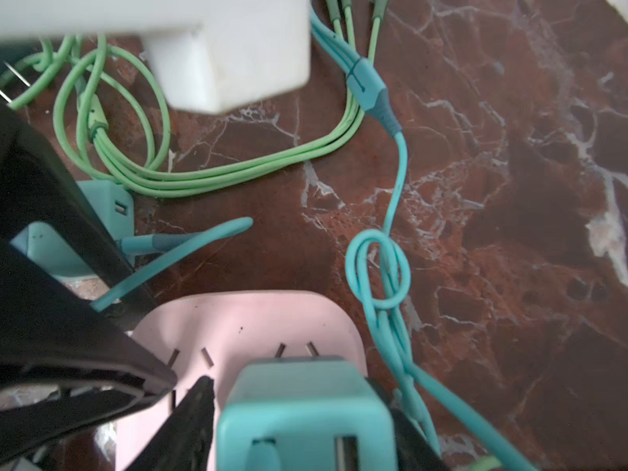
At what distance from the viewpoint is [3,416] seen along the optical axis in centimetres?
6.0

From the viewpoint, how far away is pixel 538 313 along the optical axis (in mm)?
155

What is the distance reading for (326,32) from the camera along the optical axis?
14.8 centimetres

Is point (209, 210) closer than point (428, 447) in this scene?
No

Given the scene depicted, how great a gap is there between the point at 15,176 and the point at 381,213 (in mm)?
147

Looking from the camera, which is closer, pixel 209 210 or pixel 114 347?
pixel 114 347

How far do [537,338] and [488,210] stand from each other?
0.217ft

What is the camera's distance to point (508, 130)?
6.66 inches

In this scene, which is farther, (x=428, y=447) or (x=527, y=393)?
(x=527, y=393)

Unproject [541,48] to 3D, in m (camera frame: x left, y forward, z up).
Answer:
(-0.137, 0.181, 0.107)

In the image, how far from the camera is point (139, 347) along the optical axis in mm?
73

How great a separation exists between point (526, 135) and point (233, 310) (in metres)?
0.187

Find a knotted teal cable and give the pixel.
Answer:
(380, 269)

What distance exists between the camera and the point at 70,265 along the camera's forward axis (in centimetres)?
9.7

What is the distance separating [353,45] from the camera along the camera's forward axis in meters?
0.160

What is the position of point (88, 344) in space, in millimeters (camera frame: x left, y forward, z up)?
(50, 53, -22)

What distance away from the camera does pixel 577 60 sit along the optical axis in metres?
0.183

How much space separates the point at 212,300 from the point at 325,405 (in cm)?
6.2
